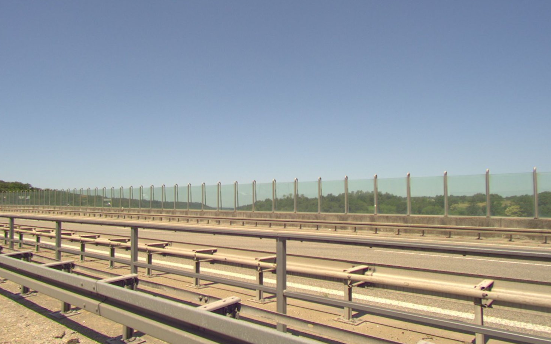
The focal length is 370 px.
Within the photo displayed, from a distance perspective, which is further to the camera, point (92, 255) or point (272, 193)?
point (272, 193)

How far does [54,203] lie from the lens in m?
52.0

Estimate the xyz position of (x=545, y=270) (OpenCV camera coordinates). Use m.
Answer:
(6.71, 2.41, 9.98)

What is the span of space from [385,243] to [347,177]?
28.7ft

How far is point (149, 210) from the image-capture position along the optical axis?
38.4m

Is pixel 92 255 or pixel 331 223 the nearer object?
pixel 92 255

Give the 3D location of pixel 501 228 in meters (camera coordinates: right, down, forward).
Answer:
(10.96, 2.71, 19.32)

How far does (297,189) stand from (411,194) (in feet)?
26.3

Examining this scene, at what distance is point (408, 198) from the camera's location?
2323 centimetres

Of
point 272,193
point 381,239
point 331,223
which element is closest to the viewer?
point 381,239

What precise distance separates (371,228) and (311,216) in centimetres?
470

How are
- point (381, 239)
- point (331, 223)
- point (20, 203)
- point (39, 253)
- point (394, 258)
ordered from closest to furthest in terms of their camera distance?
point (39, 253)
point (394, 258)
point (381, 239)
point (331, 223)
point (20, 203)

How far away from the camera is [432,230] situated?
21101 mm

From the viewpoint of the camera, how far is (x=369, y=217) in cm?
2438

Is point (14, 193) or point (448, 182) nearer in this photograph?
point (448, 182)

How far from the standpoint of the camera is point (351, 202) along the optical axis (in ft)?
83.3

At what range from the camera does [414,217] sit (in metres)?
22.9

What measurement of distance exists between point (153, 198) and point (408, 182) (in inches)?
1014

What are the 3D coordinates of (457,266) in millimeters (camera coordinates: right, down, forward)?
(4702, 2418, 10129)

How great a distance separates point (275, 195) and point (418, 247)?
574 inches

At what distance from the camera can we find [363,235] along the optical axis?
2266 centimetres

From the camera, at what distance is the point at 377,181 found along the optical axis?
24.5 m

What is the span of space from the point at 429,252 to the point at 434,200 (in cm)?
935
